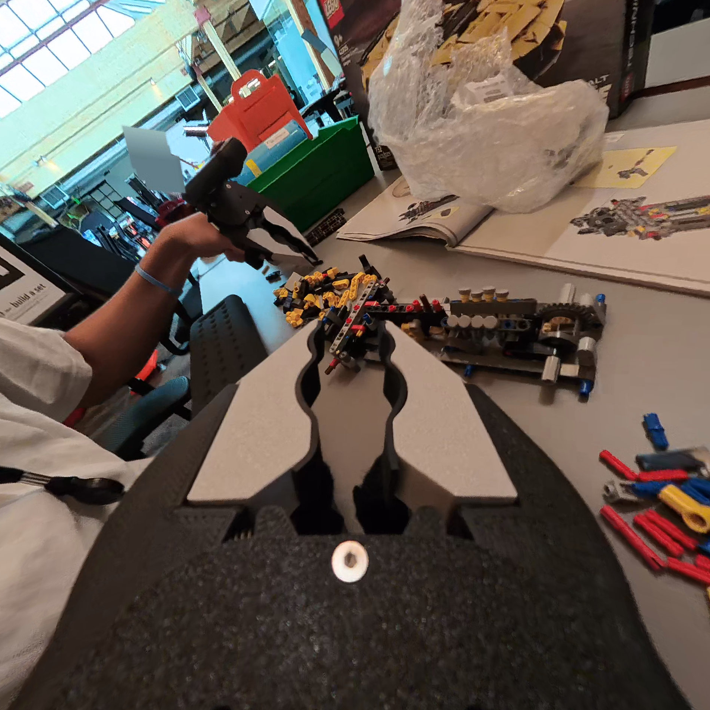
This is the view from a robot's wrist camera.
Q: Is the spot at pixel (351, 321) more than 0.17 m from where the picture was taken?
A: Yes.
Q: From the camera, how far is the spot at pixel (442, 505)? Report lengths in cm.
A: 6.4 cm.
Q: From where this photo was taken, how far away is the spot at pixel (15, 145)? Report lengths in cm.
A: 450.9 cm.
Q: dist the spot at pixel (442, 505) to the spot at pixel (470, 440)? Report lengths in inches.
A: 0.7 in.
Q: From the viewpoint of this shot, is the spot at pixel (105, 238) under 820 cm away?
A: Yes.
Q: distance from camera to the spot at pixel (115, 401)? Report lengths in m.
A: 2.397 m.
